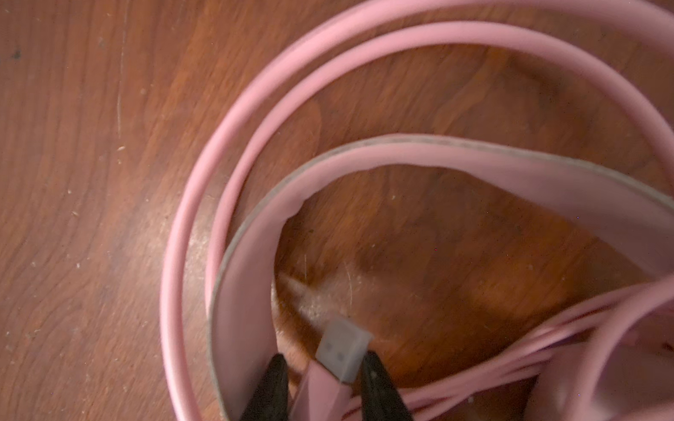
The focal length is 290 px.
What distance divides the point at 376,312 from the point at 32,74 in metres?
0.157

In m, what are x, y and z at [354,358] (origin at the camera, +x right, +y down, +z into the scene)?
(0.005, 0.043, 0.091)

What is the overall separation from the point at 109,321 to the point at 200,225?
6.2cm

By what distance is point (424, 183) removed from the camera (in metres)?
0.114

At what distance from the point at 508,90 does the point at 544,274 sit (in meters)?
0.074

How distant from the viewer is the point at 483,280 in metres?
0.126

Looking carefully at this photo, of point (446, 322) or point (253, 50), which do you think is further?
point (446, 322)

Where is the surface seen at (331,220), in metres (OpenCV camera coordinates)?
(-0.003, 0.004, 0.116)

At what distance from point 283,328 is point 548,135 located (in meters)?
0.129

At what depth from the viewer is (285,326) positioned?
0.418 feet

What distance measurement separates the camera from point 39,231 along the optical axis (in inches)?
4.44

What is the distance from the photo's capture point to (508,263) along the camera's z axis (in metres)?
0.124

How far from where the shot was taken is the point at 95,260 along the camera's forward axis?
0.117 m

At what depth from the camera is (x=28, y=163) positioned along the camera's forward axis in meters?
0.106

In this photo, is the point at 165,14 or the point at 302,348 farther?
the point at 302,348

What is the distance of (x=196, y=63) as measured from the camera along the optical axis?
0.100 meters

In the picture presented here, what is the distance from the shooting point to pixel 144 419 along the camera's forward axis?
0.138m

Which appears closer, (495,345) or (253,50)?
(253,50)

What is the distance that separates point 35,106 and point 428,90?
0.145 m

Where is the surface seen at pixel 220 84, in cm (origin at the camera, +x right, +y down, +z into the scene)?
(-4.3, -4.3, 10.2)

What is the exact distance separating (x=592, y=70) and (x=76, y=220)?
201mm
